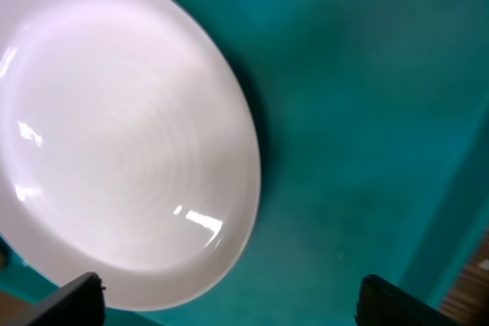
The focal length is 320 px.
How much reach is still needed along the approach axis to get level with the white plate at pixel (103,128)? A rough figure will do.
approximately 11cm
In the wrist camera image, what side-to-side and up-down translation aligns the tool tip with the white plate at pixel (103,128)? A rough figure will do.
7cm to the left and 2cm up
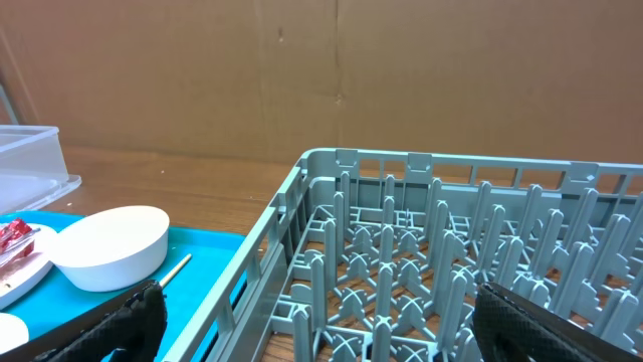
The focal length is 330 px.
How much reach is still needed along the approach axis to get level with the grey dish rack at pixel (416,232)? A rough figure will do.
approximately 28cm
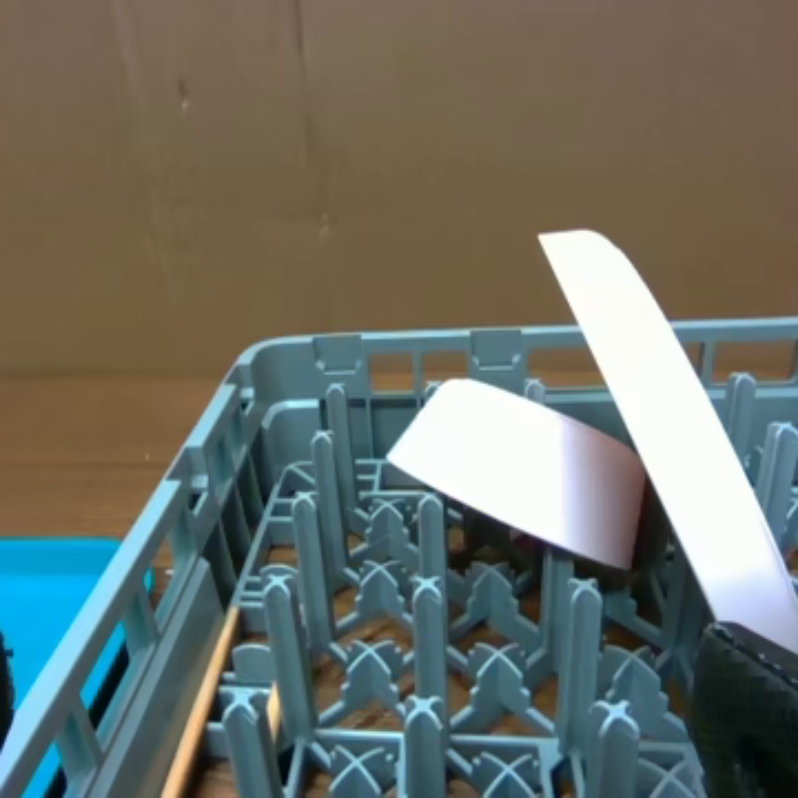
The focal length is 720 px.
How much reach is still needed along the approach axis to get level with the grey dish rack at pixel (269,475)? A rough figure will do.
approximately 31cm
